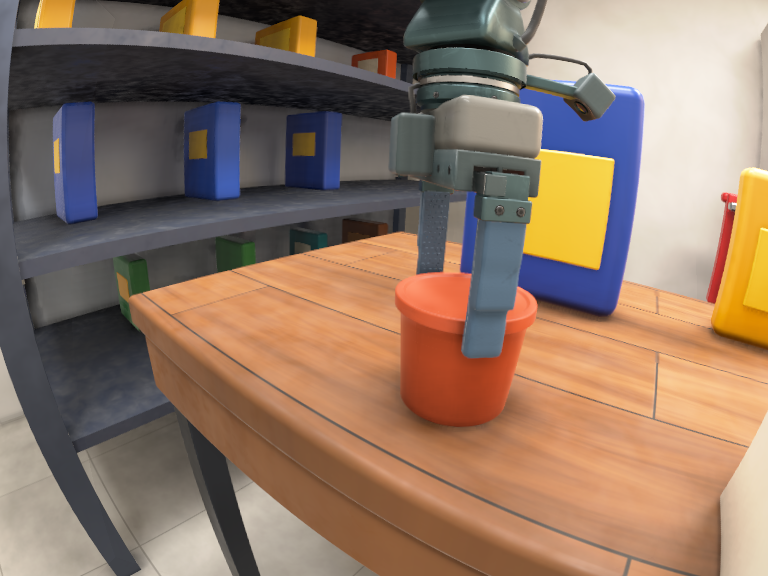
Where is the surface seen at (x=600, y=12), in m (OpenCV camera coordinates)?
(1.251, -1.592, 1.673)

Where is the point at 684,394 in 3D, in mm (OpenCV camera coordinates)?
(264, 94, 272)

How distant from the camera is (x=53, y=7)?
531 mm

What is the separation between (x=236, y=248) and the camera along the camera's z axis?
129.2 cm

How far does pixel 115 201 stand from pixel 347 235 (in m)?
1.111

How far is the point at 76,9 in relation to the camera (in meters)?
0.779

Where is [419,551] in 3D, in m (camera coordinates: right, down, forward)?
(0.023, 0.167, 0.214)

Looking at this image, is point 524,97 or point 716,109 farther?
point 716,109

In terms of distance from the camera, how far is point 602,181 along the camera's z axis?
0.387 m

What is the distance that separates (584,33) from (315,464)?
2522 millimetres

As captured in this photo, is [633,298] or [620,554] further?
[633,298]

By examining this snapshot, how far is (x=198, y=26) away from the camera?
0.861 meters

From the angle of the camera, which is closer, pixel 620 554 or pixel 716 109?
pixel 620 554

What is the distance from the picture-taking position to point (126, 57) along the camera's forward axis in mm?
569

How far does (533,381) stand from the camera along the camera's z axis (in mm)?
302

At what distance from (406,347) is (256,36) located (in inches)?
59.26

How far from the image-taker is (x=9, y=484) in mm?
796

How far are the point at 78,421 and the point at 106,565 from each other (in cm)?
46.5

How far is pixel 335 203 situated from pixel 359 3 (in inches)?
31.68

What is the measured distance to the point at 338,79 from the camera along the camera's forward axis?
0.984m

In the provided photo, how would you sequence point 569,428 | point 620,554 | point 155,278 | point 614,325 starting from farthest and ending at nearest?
1. point 155,278
2. point 614,325
3. point 569,428
4. point 620,554

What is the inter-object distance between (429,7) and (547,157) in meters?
0.278

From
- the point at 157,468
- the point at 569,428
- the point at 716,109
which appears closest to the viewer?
the point at 569,428
